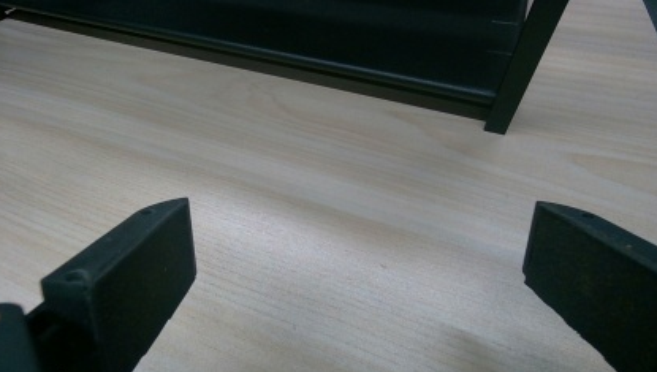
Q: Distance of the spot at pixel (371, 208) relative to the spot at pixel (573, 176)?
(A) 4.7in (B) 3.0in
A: (A)
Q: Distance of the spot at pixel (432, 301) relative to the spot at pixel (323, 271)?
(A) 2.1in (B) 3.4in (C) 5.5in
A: (A)
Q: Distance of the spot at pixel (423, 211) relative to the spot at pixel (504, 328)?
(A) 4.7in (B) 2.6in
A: (B)
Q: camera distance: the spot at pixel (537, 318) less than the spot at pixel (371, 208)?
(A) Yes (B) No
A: (A)
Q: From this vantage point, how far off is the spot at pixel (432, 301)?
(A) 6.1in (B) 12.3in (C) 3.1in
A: (A)
